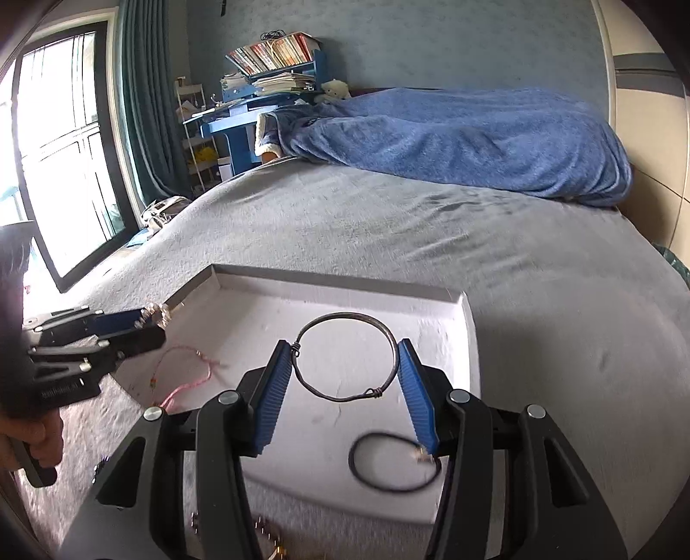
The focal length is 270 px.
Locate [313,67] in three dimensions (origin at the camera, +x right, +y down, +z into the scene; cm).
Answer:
(-16.9, -128.3, 119.0)

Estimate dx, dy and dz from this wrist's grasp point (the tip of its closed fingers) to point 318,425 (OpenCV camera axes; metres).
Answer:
(-0.018, 0.065, 0.039)

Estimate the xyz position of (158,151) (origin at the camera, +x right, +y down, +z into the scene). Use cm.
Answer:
(-132.5, -95.1, 141.0)

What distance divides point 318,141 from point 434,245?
698 mm

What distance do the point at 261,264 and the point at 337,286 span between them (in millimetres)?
157

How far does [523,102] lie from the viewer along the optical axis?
2.121 feet

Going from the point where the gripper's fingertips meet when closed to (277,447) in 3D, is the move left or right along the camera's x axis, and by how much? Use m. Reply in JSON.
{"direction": "left", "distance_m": 0.045}

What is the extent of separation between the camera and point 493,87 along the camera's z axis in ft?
3.41

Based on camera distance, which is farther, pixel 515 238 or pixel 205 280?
pixel 515 238

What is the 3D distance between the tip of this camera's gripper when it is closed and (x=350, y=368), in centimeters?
8.7

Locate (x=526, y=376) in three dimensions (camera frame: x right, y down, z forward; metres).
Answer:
(0.160, 0.081, 0.179)

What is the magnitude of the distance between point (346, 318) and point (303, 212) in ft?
1.05

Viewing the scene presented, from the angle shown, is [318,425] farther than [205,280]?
No

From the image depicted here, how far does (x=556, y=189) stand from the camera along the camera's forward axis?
1.772 ft

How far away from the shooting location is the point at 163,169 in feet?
4.92

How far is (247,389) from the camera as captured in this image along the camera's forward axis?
7.9 centimetres

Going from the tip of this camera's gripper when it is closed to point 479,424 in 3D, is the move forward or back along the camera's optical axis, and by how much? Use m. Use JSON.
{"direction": "back", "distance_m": 0.071}

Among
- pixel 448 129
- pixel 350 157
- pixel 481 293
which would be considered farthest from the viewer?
pixel 350 157

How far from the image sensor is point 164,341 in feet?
0.51

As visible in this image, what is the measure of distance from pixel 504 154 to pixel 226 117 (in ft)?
4.95

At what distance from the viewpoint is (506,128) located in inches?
25.26

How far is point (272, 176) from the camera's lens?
2.473ft

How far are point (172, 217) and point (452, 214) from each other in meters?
1.51

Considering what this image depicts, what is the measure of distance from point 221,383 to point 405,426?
15.4 centimetres

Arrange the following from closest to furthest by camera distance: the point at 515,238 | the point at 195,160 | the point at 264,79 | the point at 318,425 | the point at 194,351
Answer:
the point at 318,425 < the point at 194,351 < the point at 515,238 < the point at 264,79 < the point at 195,160

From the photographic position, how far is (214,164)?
6.121 ft

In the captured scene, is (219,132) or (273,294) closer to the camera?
(273,294)
